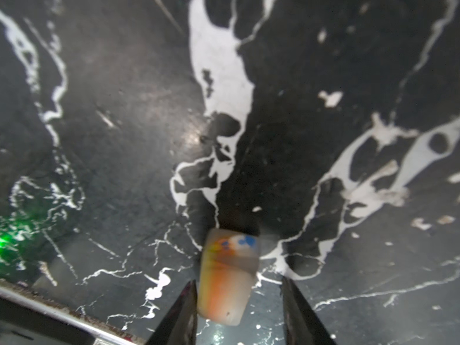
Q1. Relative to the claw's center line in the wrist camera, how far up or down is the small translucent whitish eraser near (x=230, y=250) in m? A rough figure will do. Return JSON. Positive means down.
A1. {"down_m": -0.03}

